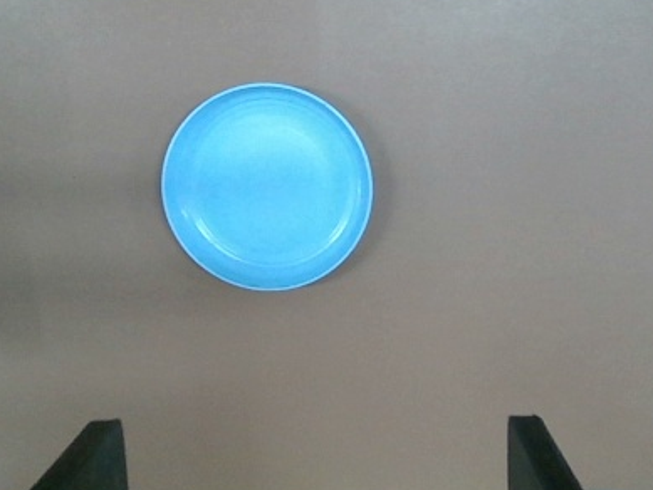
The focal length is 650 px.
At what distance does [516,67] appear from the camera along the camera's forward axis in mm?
583

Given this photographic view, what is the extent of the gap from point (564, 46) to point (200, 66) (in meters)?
0.339

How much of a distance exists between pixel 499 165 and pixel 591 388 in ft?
0.826

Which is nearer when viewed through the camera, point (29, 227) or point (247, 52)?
point (247, 52)

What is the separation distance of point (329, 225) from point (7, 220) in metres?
0.321

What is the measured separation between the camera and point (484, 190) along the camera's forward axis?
61.6 cm

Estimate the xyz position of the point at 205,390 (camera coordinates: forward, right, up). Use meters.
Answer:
(0.689, -0.124, -0.148)

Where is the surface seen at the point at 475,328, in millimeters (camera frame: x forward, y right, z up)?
(652, 150, -82)

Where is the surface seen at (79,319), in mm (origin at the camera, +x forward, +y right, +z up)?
(679, -250, -74)

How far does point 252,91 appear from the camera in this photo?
0.589 m

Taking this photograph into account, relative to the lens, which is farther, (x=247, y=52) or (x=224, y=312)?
(x=224, y=312)

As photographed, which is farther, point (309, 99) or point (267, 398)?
point (267, 398)

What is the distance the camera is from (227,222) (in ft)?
2.076

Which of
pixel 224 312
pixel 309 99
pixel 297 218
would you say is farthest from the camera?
pixel 224 312

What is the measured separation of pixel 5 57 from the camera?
0.614 m

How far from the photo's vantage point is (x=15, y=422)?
71.4 centimetres

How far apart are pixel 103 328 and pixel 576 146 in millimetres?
502

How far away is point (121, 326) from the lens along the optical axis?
678mm

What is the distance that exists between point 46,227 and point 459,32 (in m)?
0.443

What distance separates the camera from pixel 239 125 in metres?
0.605

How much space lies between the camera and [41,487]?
0.409 feet

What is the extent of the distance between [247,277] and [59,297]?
0.650 ft

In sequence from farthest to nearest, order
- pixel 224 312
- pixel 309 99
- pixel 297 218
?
pixel 224 312
pixel 297 218
pixel 309 99
